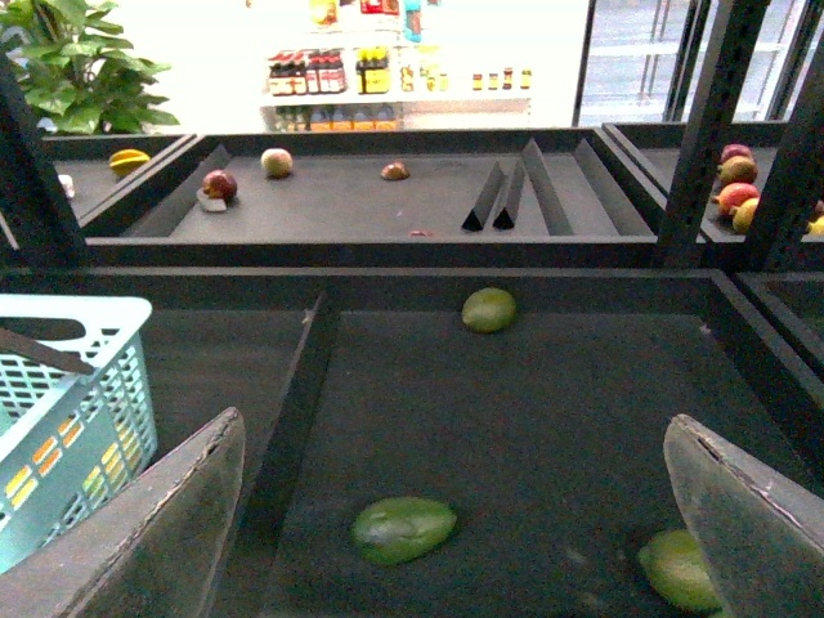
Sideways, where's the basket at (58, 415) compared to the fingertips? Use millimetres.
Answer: 290 to the left
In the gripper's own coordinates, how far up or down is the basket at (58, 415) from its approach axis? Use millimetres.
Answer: 201 down
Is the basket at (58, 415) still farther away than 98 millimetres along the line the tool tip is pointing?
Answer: Yes.
